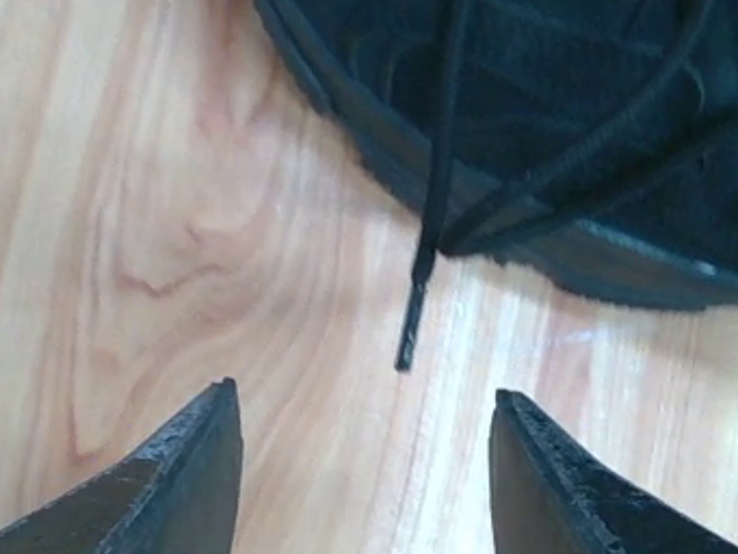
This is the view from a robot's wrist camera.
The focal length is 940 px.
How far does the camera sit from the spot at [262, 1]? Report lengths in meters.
0.200 m

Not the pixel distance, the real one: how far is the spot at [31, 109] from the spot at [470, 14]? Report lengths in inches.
4.1 in

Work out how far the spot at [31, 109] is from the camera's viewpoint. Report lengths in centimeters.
21.4 cm

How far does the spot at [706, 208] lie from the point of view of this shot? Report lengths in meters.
0.189 m

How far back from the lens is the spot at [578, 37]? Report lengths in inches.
6.9 in

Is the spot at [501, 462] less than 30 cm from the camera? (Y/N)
Y

